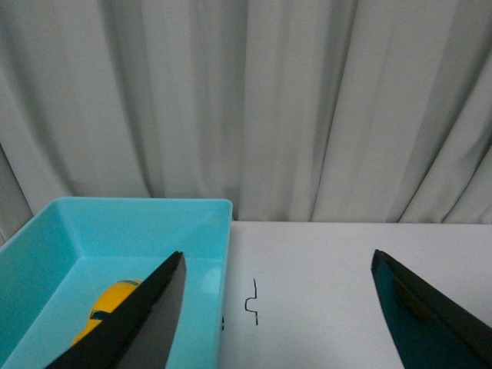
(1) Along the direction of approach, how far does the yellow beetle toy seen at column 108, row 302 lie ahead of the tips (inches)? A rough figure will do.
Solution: 6 inches
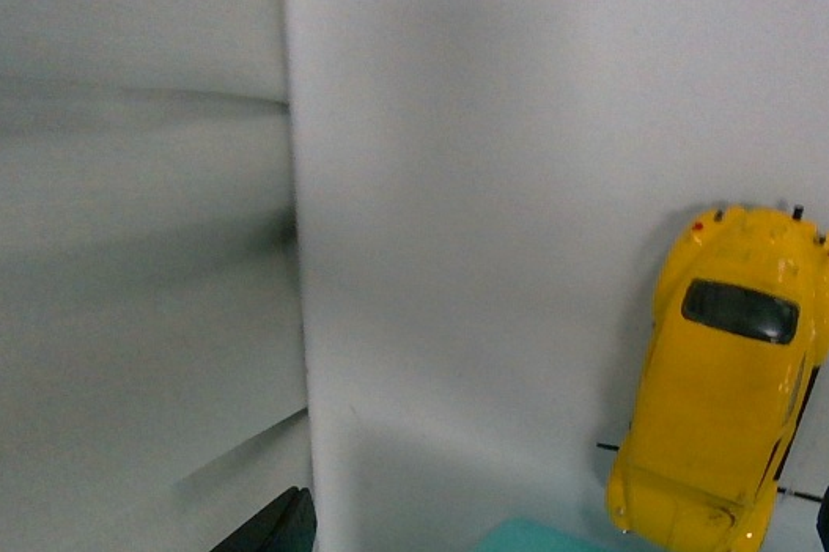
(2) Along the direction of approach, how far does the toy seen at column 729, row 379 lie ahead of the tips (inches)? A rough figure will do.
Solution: 2 inches
